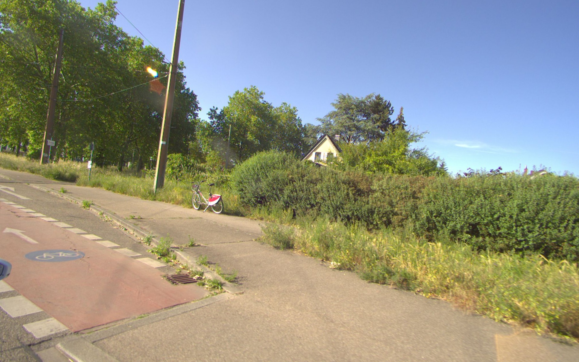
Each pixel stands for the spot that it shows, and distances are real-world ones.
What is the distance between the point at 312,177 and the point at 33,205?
8.72 m

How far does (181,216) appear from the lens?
9.62m

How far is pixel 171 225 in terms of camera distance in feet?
26.1

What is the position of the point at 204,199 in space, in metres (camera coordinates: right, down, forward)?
(-3.19, 0.36, 10.96)

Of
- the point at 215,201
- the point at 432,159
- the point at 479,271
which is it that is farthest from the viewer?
the point at 432,159

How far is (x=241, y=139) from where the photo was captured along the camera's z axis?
162ft

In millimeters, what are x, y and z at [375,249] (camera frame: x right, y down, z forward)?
(1550, 1065, 5450)

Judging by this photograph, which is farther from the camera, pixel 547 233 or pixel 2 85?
pixel 2 85

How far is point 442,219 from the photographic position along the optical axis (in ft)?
25.7

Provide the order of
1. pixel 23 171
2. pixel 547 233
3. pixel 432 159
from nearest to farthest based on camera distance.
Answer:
pixel 547 233
pixel 432 159
pixel 23 171

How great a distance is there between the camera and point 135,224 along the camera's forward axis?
7612 millimetres

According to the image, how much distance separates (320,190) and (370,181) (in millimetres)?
1741

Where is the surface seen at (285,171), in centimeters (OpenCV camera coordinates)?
(-19, -63, 1088)

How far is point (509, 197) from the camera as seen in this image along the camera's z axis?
727 cm

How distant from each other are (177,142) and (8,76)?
2061cm

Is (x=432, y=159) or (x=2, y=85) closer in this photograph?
(x=432, y=159)

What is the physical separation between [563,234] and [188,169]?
64.5ft

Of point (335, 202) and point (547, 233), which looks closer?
point (547, 233)

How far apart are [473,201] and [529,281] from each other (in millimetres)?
4247

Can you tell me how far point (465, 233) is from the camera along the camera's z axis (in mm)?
7580

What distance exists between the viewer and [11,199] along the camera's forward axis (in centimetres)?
969

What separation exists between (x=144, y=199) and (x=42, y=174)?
1230cm

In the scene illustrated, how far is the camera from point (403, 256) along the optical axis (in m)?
5.62
